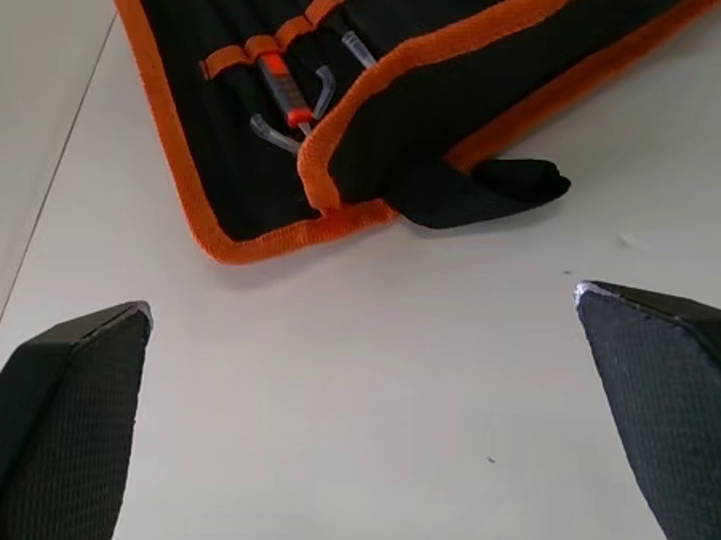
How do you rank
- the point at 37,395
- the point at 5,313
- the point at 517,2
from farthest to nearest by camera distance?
the point at 5,313 → the point at 517,2 → the point at 37,395

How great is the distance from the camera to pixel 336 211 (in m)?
0.192

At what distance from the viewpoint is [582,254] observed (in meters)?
0.175

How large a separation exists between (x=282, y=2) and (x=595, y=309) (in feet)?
0.661

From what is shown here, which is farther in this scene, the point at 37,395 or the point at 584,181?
the point at 584,181

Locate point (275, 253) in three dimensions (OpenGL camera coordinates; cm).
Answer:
(-2.7, 0.5, -19.5)

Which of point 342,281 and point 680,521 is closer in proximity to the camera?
point 680,521

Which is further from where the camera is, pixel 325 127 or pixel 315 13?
pixel 315 13

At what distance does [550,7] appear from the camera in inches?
6.48

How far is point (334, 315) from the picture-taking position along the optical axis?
0.187 meters

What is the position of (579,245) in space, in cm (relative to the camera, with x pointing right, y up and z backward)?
(5.9, 0.7, -17.7)

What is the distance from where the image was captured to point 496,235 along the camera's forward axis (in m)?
0.185

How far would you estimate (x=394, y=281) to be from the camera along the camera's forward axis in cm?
18.8

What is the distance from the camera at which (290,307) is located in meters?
0.192

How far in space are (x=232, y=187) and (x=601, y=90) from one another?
0.400 feet

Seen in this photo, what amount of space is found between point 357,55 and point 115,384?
172 millimetres

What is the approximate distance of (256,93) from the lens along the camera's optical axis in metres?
0.231

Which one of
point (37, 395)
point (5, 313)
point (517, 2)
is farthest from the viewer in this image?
point (5, 313)

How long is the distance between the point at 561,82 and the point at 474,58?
0.042 m

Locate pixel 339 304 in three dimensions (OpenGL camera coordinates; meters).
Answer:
(-0.006, -0.010, -0.189)

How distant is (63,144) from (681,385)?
10.10 inches

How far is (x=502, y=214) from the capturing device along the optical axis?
0.612ft

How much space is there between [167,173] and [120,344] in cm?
15.9
